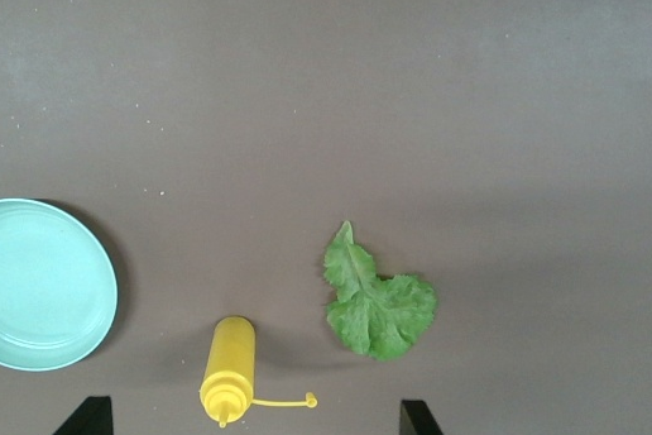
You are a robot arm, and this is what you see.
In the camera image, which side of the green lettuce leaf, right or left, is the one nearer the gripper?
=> left
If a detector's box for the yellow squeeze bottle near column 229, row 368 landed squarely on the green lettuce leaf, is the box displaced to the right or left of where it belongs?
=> right
